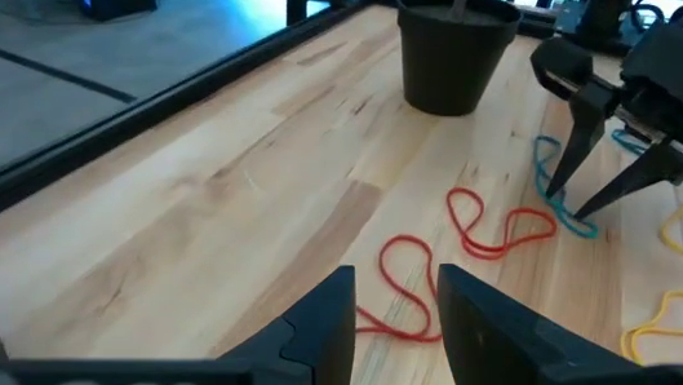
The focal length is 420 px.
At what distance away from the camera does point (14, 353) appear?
0.726 ft

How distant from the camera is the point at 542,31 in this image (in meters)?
0.648

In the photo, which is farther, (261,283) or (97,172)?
(97,172)

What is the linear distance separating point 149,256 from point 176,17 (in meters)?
3.365

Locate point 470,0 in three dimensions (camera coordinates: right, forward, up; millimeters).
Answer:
(140, 452, 207)

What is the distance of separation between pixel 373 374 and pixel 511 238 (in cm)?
14.9

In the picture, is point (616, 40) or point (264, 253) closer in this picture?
point (264, 253)

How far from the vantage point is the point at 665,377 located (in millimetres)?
36

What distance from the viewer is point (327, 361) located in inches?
2.45

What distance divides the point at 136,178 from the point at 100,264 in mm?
89

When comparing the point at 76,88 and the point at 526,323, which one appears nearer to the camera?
the point at 526,323

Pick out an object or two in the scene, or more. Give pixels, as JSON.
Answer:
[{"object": "blue band", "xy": [575, 226]}]

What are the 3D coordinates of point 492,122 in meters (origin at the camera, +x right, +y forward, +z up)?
(0.159, 0.434, 0.074)

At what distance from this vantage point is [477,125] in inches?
16.72

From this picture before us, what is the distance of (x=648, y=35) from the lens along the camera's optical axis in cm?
25.0

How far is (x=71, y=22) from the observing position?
2991 mm

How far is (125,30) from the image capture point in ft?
9.659

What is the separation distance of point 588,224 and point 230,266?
0.268m
